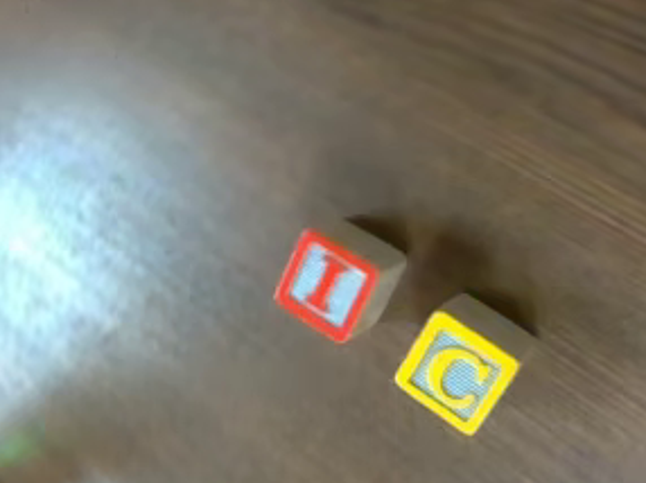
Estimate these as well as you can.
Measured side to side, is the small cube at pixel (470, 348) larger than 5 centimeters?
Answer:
No
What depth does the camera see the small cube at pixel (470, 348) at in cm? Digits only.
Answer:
22.4
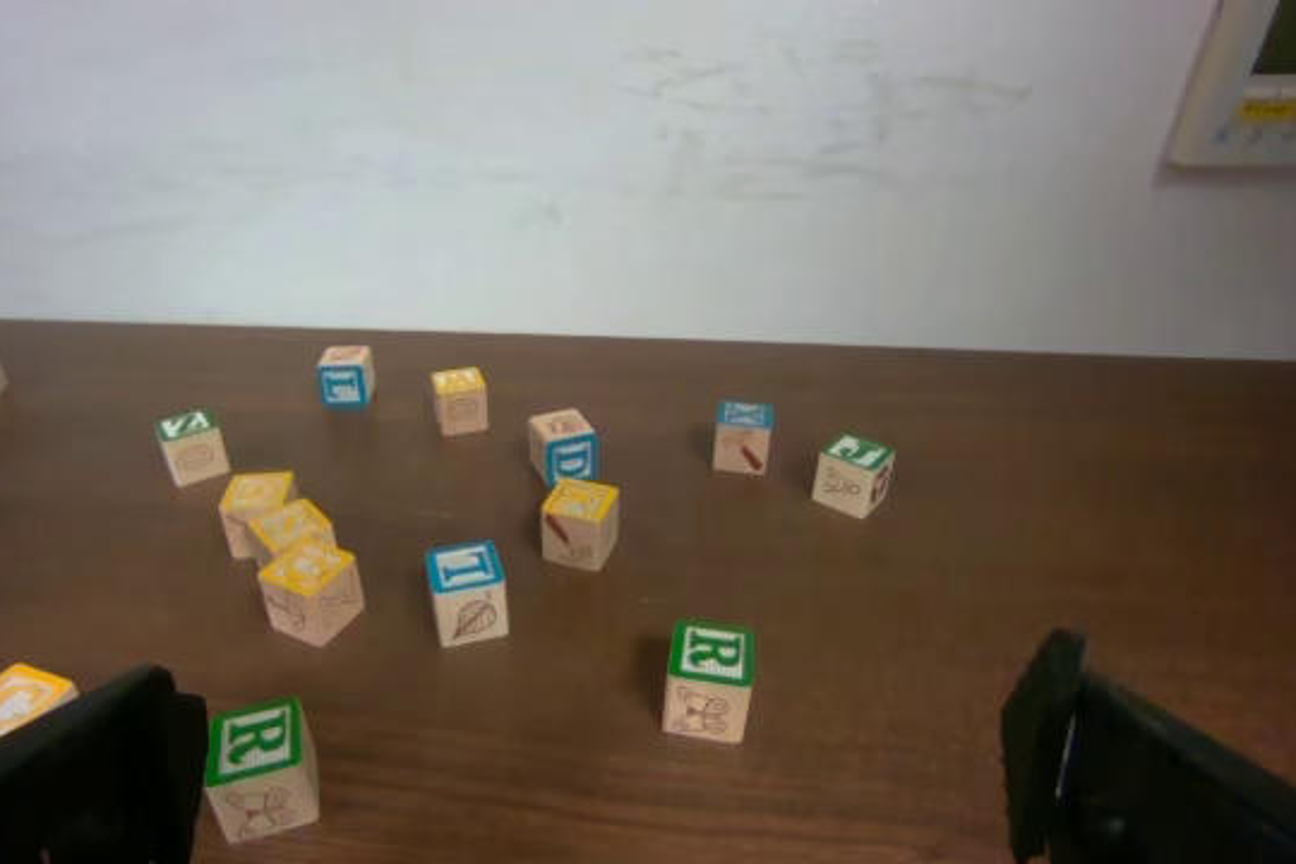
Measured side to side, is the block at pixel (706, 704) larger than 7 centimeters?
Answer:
No
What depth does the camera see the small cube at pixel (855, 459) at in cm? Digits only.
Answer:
41.3
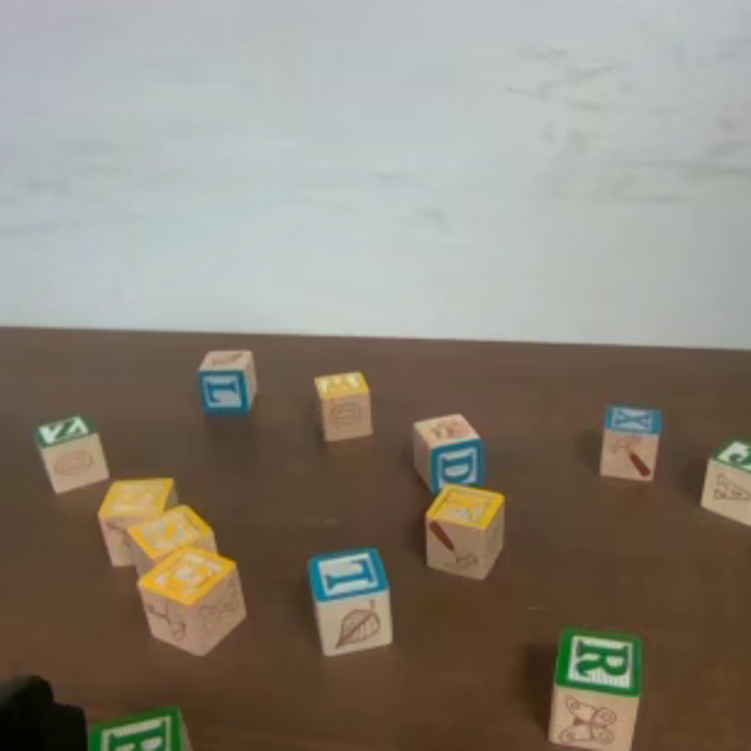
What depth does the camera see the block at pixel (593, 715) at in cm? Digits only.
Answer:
28.5
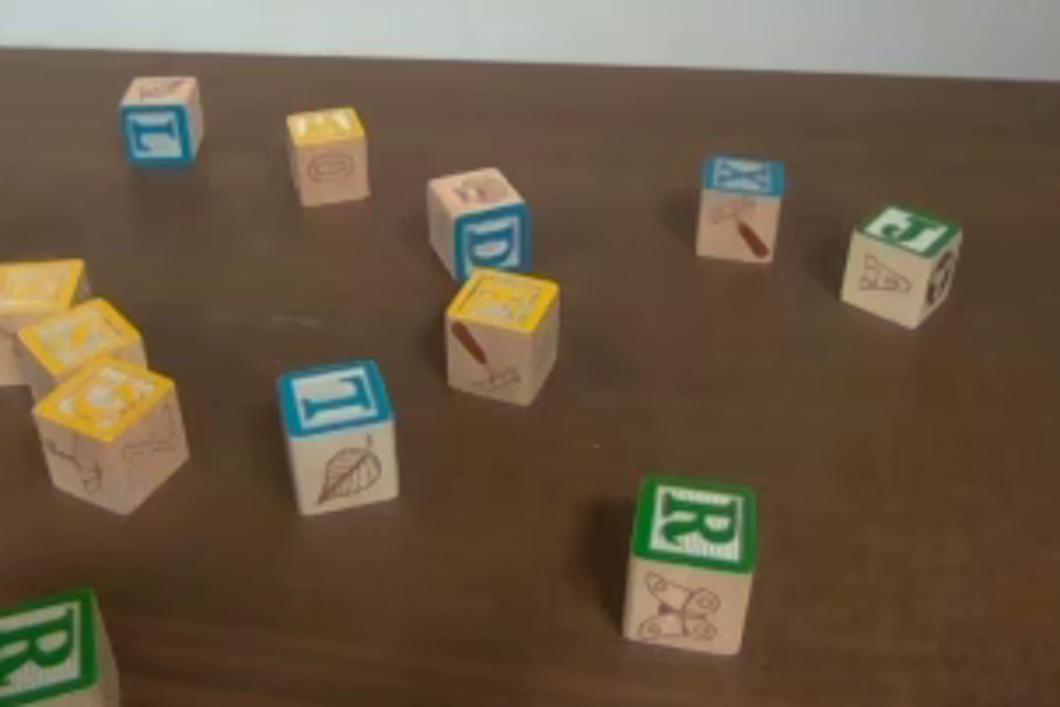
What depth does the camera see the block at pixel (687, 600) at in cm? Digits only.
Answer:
28.5
